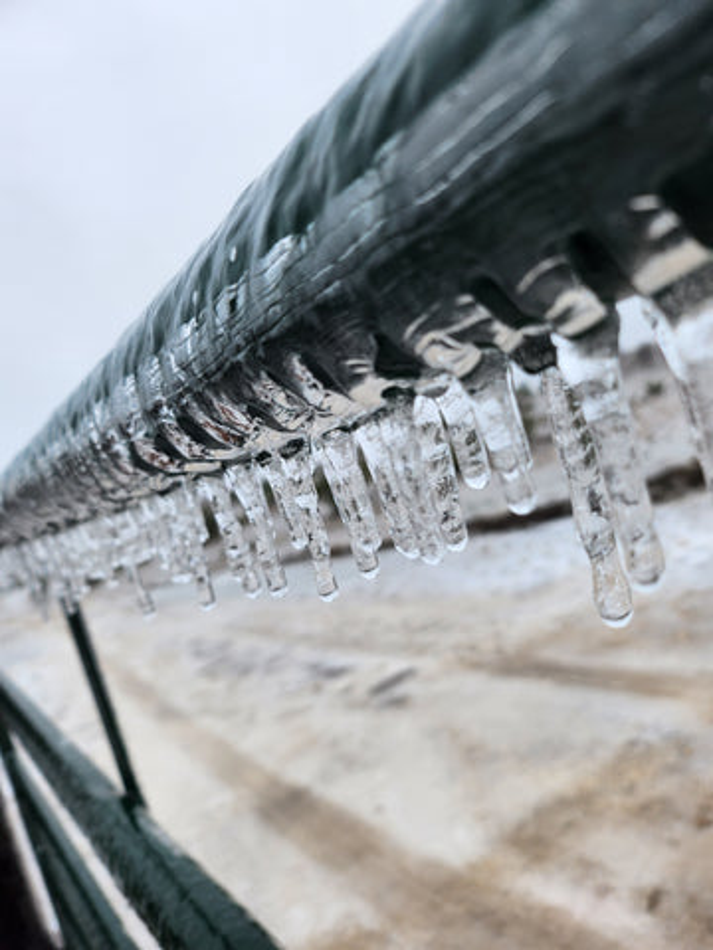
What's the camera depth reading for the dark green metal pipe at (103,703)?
approx. 82.0 cm
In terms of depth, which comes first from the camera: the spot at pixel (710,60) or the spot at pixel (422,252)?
the spot at pixel (710,60)
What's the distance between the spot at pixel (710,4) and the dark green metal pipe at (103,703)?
approx. 76.4 cm
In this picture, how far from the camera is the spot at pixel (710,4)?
approx. 19.8 cm
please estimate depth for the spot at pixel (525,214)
approx. 21.8 cm
